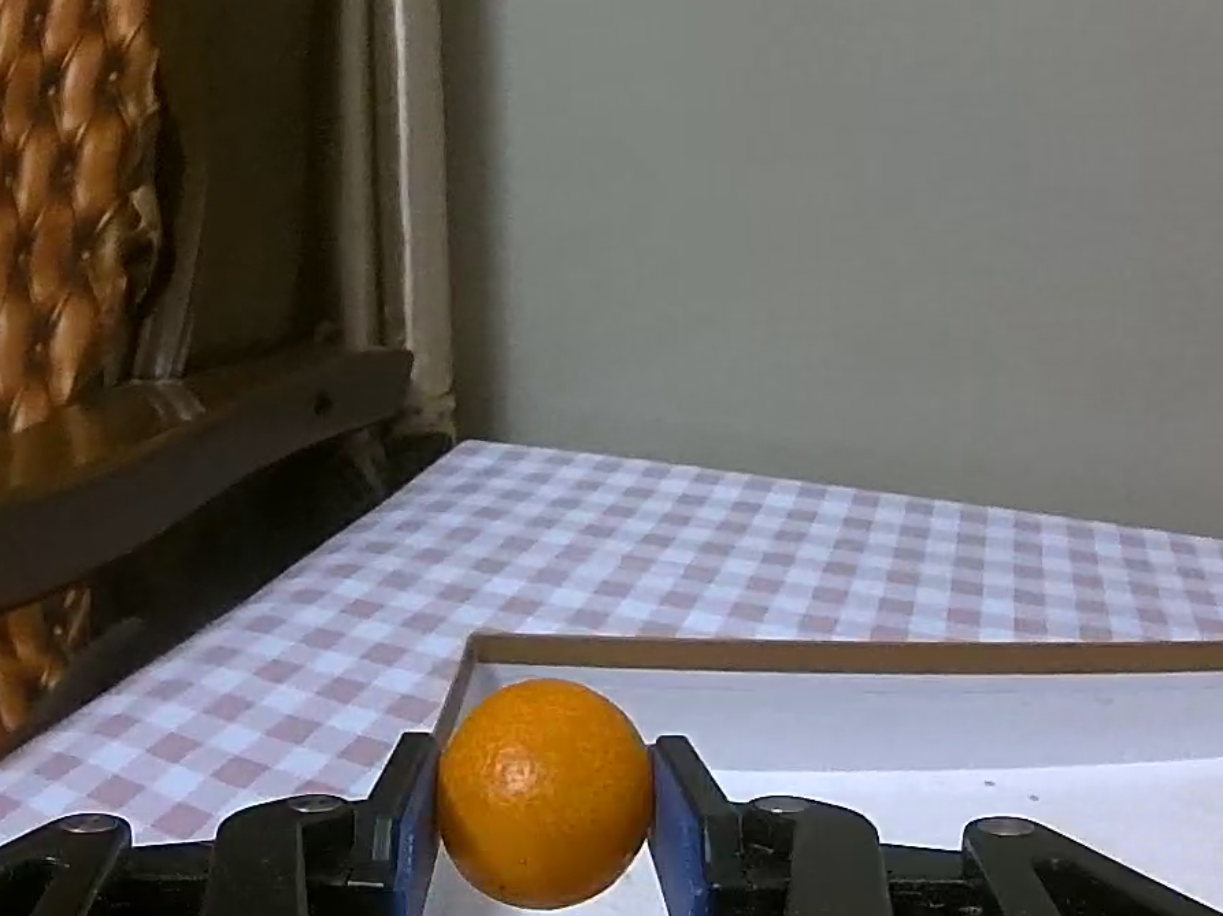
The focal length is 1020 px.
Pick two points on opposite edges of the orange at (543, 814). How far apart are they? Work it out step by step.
Physical size ≈ 3.3 cm
Opposite edges: (543, 679), (543, 908)
Apparent size = 908 - 679 = 229 px
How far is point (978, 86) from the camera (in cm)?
50.3
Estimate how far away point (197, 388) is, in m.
0.505
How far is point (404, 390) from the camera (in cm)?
63.0
